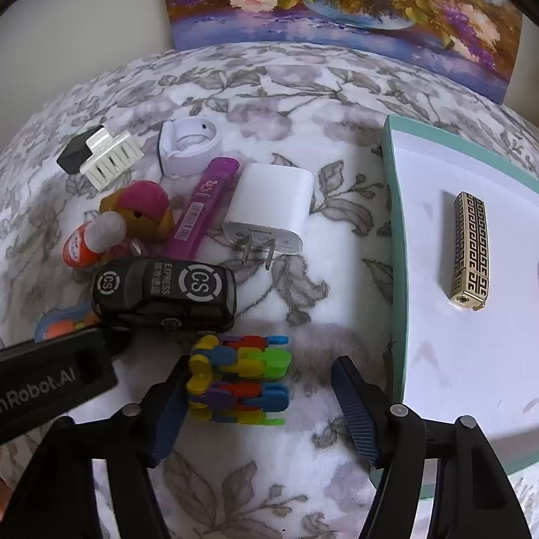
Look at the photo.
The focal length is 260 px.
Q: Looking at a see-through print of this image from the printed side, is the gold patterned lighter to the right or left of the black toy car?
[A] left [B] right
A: B
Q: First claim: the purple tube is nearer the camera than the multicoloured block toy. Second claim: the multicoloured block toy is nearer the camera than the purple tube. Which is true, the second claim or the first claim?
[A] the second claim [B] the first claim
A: A
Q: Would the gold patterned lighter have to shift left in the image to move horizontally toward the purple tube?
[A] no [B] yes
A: B
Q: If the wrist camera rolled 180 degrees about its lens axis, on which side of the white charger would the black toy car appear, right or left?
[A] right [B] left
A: A
